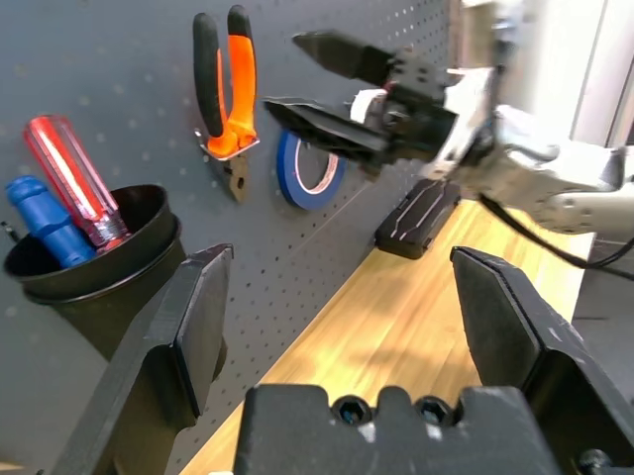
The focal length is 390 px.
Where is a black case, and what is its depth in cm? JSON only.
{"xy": [410, 228], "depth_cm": 62.0}
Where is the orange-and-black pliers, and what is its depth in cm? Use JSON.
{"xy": [232, 136], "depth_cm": 30.5}
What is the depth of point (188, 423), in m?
0.093
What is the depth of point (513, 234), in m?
0.621
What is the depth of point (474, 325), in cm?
10.7
